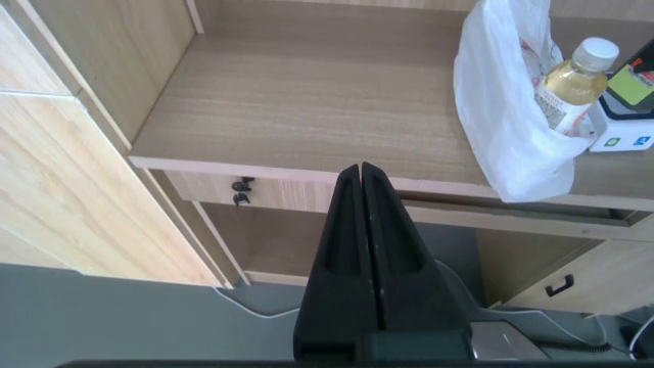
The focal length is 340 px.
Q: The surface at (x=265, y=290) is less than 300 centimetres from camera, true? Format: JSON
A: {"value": true}
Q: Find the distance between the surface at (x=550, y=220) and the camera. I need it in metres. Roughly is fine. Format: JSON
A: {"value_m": 0.58}
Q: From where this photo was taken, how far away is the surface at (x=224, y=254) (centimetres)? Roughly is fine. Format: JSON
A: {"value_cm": 94}
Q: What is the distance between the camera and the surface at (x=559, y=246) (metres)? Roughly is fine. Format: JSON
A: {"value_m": 0.74}
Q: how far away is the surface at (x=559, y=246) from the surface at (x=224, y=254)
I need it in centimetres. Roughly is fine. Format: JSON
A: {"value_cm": 83}
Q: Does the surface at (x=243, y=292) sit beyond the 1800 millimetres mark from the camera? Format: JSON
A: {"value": false}
